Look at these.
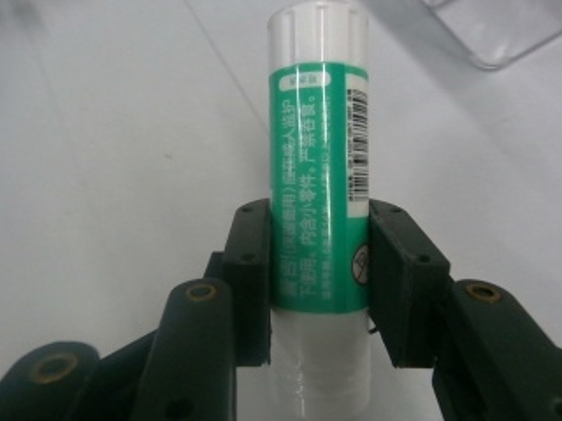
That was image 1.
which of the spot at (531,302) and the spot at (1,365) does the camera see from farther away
The spot at (1,365).
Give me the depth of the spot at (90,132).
Approximately 199 mm.
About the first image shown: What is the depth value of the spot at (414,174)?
Approximately 159 mm.
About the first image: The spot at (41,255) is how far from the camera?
Approximately 182 mm.
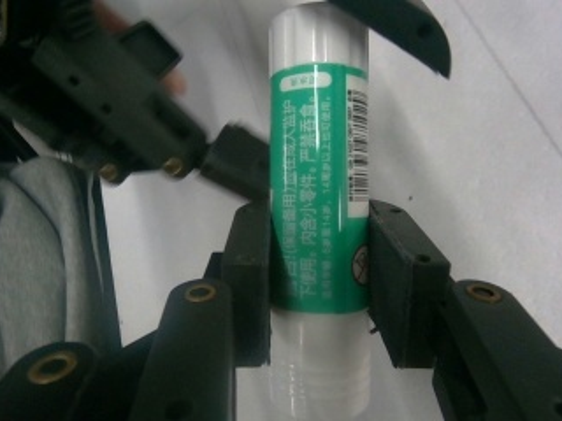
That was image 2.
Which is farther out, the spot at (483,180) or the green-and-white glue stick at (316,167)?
The spot at (483,180).
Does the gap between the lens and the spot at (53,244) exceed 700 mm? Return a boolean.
False
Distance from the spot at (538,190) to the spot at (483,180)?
Approximately 16 mm.
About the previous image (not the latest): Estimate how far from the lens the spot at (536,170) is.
Approximately 150 mm.
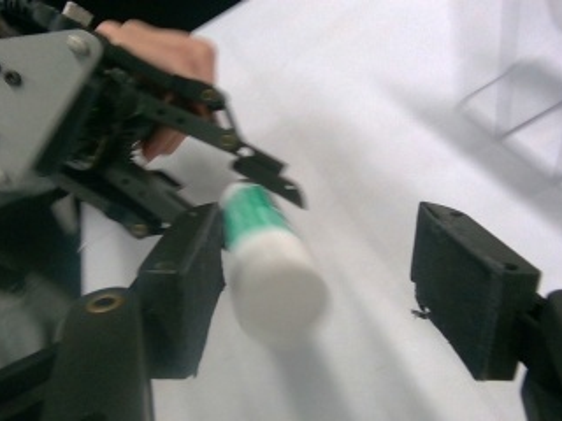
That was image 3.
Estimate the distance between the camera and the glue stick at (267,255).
Approximately 124 mm.
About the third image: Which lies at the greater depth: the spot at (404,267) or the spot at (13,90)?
The spot at (404,267).
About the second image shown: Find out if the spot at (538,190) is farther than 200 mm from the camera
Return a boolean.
False
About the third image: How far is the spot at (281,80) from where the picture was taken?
Approximately 344 mm.
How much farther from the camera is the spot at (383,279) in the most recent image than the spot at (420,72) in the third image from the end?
30 mm.
